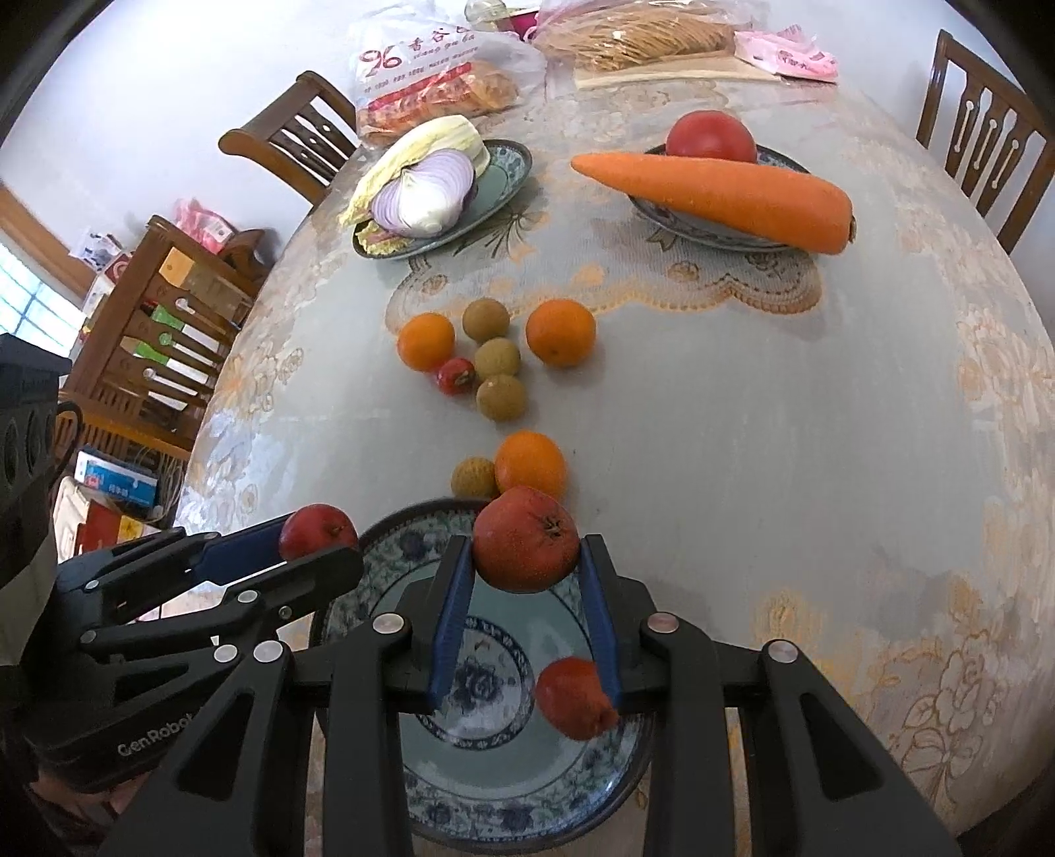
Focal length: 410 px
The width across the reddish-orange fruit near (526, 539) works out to 3.2 centimetres.
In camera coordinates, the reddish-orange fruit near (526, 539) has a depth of 10.8 centimetres.
